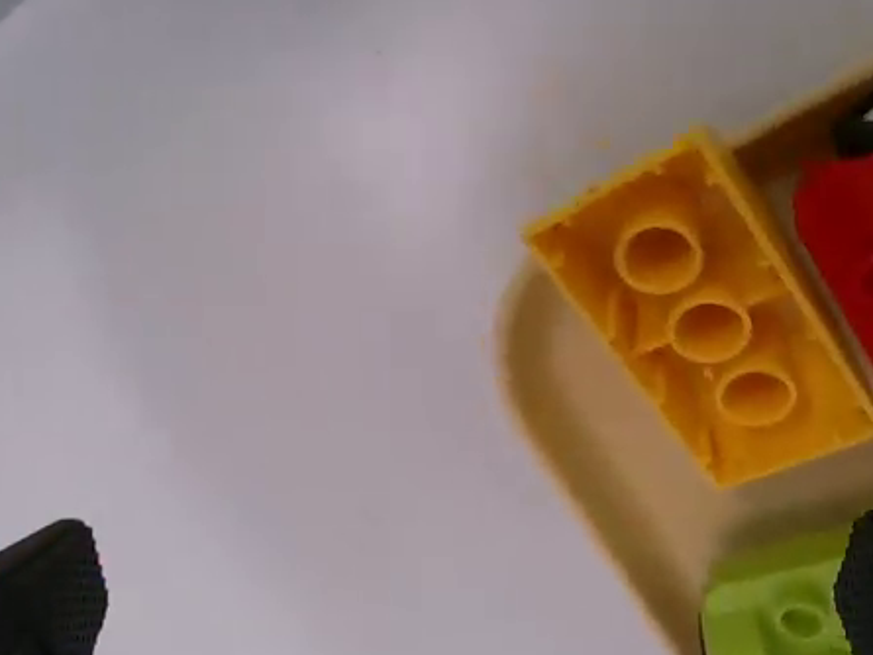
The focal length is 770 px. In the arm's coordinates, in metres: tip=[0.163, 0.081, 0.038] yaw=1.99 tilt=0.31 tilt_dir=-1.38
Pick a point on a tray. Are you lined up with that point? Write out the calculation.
Tray: pixel (565, 389)
Spot straight below the gripper: (573, 326)
Gap right in the image ≈ -0.001 m
Gap up in the image ≈ -0.014 m
Image right, in the arm's axes = (cos(yaw), sin(yaw)) = (cos(1.99), sin(1.99)) = (-0.407, 0.913)
Image up, in the arm's axes = (-sin(yaw), cos(yaw)) = (-0.913, -0.407)
Move = gap right · image right + gap up · image up = -0.001 · (-0.407, 0.913) + (-0.014) · (-0.913, -0.407) = (0.013, 0.005) m
Target = tip + move = (0.163, 0.081) + (0.013, 0.005) = (0.176, 0.086) m
Distance to move = √(0.013² + 0.005²) = 0.014 m
Lined up (within 0.02 m)? 0.014 < 0.02, so yes
